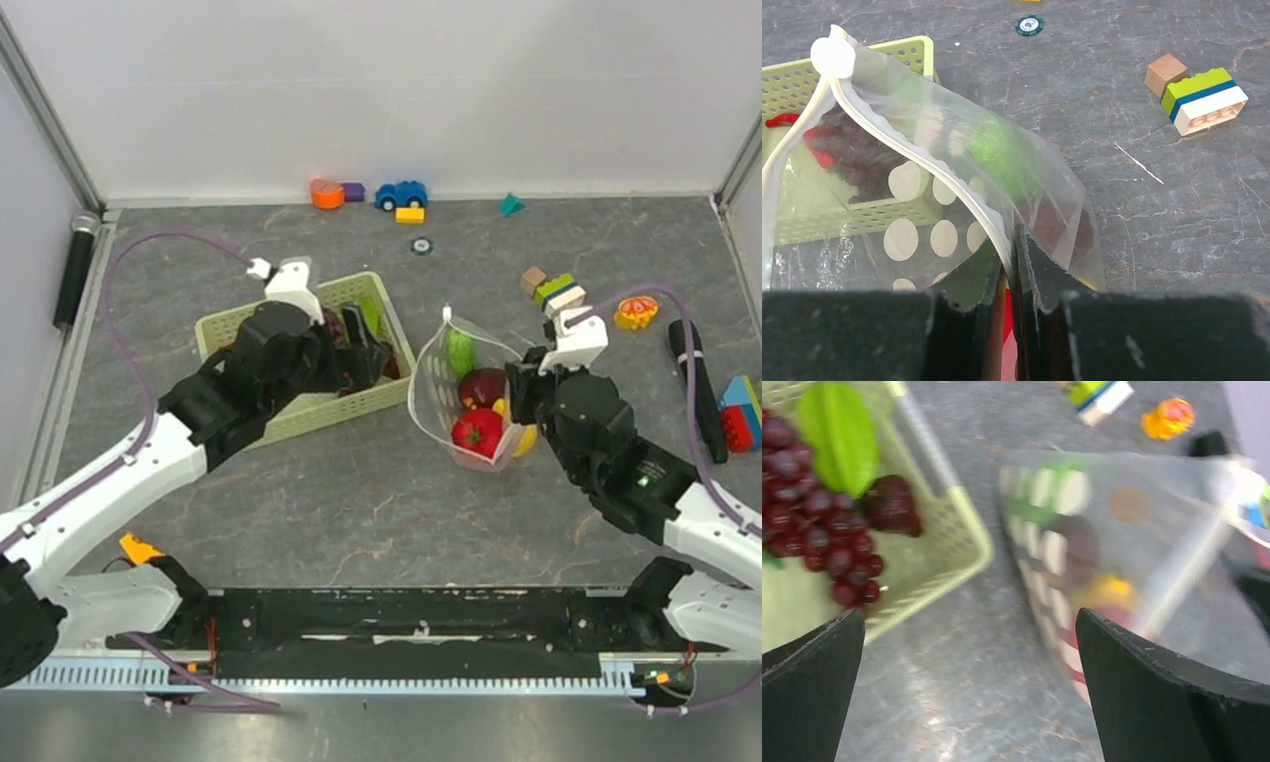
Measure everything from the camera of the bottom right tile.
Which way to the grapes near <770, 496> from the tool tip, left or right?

Left

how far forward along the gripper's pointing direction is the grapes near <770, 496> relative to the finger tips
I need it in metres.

0.13 metres

